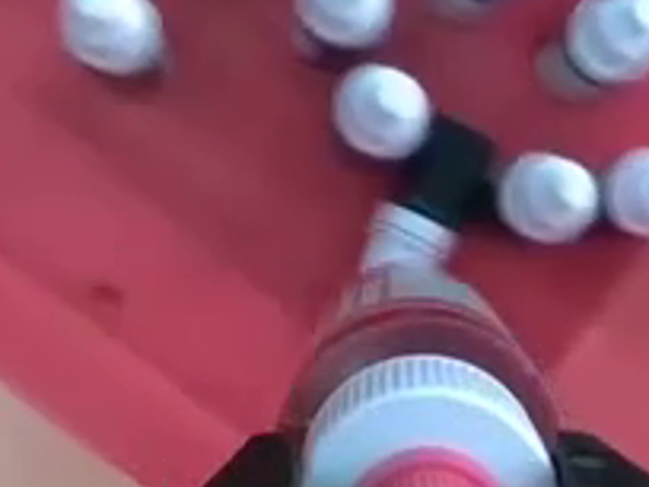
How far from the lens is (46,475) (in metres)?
0.24

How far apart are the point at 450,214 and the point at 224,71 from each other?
0.06 meters

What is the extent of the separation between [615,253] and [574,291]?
1.3cm

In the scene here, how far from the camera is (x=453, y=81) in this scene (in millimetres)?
249

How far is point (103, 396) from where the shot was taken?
0.732 feet

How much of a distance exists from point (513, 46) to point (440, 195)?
0.158 ft

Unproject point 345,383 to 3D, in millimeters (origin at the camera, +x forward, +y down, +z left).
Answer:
(104, 14, -2)

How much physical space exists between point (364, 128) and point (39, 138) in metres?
0.08

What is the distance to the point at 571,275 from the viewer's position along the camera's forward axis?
248 mm

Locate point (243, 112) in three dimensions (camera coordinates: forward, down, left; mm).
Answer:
(245, -30, 19)

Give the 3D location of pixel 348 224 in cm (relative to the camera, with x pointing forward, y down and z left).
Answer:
(24.6, -0.4, -0.6)

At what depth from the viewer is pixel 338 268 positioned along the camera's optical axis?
0.806 ft

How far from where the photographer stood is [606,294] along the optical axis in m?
0.25

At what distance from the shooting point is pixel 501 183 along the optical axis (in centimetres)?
22.2

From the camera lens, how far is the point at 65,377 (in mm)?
221

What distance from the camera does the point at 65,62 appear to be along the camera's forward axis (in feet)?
0.80
